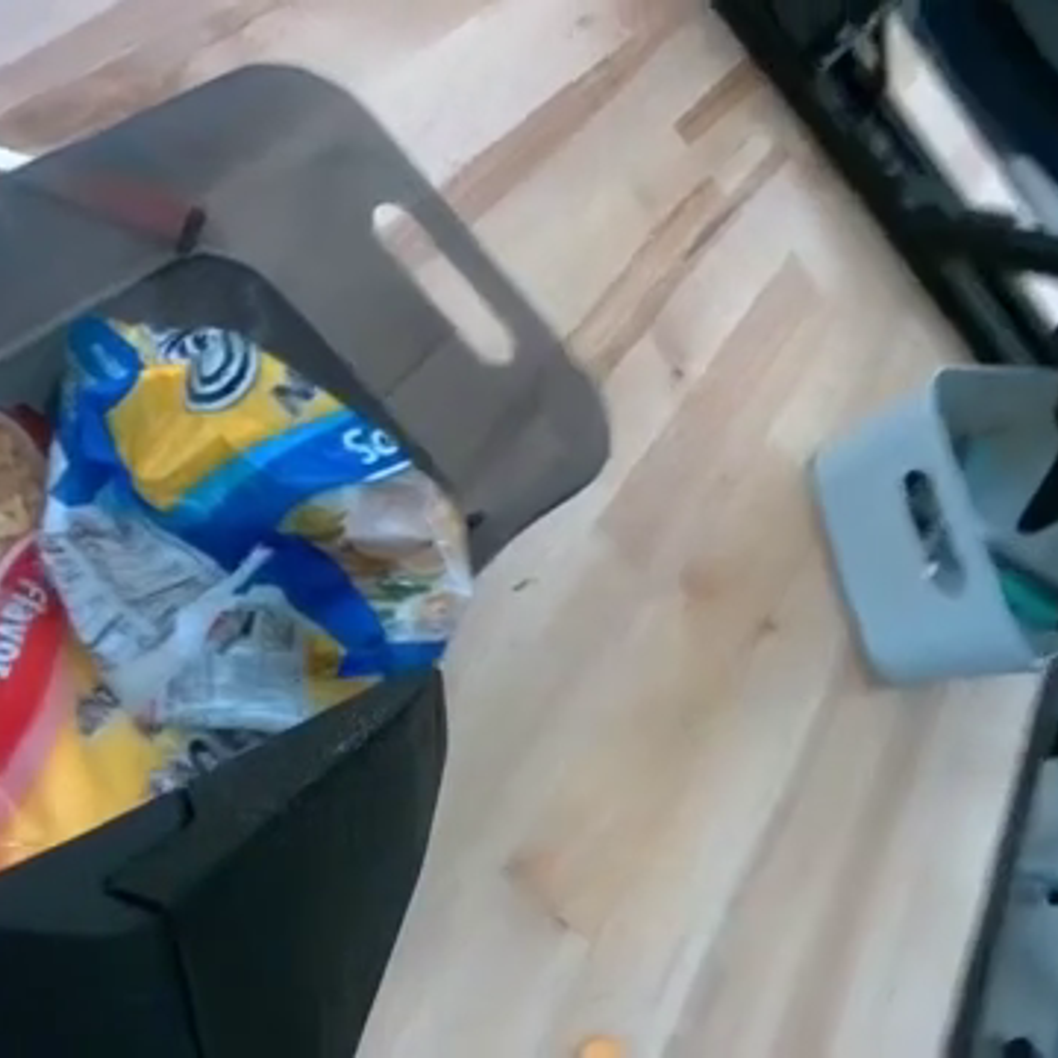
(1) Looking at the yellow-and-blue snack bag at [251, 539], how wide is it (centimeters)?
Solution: Around 8.2 centimeters, I'd say.
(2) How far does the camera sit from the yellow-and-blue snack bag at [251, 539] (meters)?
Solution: I'd say 0.191 meters.
